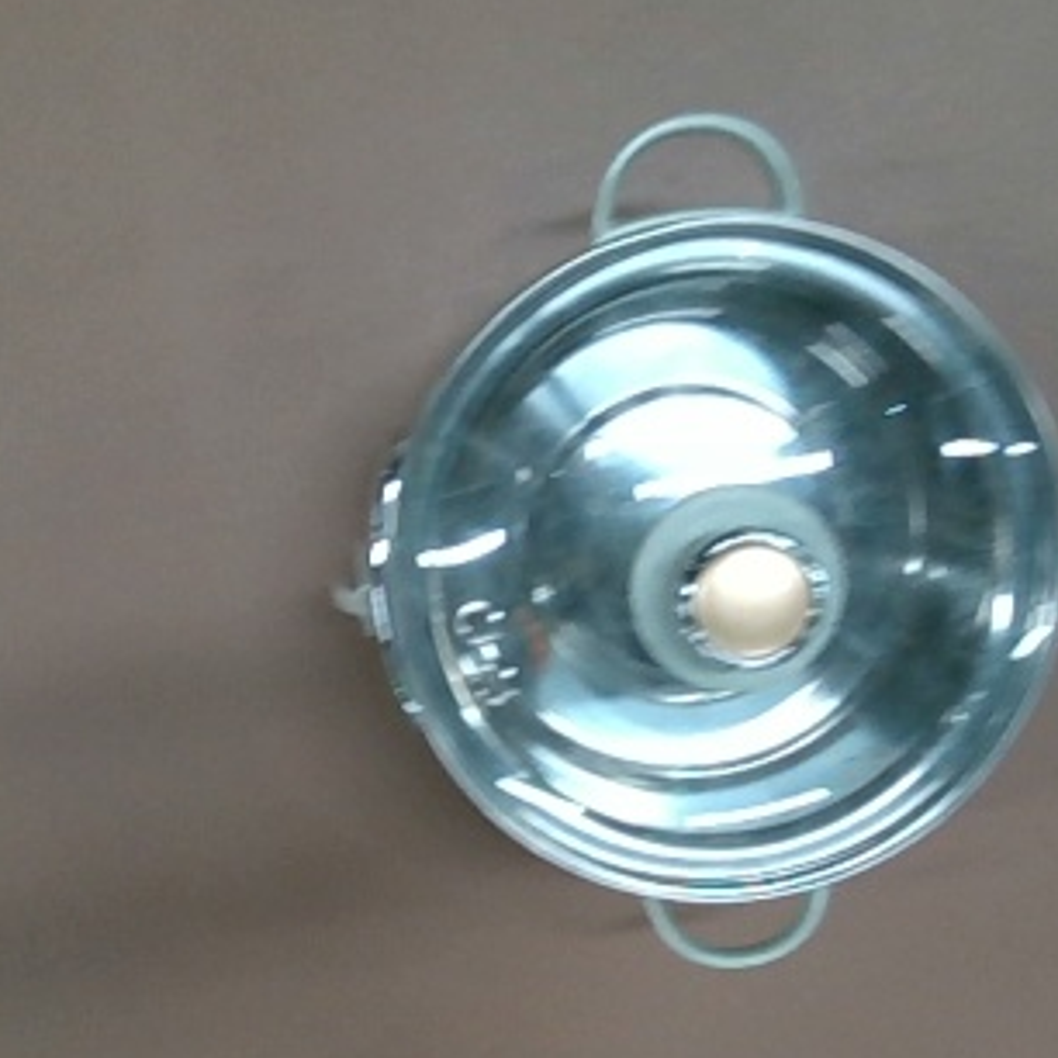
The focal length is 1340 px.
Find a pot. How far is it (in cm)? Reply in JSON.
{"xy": [724, 603], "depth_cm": 42.4}
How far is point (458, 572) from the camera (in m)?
0.528
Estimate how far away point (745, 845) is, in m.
0.519
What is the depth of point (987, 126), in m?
0.561
